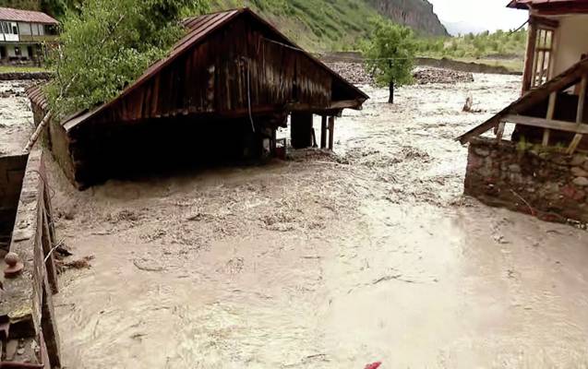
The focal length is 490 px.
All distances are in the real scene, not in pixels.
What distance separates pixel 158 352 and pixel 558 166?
27.7 ft

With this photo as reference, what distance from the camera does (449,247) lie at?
959 centimetres

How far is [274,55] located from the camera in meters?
13.4

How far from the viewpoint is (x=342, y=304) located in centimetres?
759

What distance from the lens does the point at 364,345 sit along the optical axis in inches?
261

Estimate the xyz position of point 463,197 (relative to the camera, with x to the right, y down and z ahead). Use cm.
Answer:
(412, 32, 1180)

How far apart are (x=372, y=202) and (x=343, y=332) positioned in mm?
5505

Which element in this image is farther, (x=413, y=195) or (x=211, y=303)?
(x=413, y=195)

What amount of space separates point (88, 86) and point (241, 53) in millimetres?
3887

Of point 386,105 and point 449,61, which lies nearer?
point 386,105

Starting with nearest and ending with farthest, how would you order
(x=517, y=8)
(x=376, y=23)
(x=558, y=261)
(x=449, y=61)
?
(x=558, y=261)
(x=517, y=8)
(x=376, y=23)
(x=449, y=61)

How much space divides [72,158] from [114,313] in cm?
593

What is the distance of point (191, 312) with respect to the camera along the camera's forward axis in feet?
23.9

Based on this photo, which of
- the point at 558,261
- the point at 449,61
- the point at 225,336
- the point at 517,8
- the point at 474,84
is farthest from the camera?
the point at 449,61

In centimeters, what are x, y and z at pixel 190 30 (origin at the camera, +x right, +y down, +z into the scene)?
(-286, -425, 1346)

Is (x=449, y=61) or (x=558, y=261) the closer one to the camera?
(x=558, y=261)

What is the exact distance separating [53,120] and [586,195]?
12841mm

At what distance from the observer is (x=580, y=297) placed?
773cm

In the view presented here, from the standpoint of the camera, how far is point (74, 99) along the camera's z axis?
11375 millimetres

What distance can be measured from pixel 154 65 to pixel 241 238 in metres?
4.90

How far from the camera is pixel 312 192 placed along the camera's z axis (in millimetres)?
12352

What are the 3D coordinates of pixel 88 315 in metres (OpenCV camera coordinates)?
(-3.00, 1.92, 7.11)

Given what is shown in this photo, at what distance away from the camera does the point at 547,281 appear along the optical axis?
821 cm
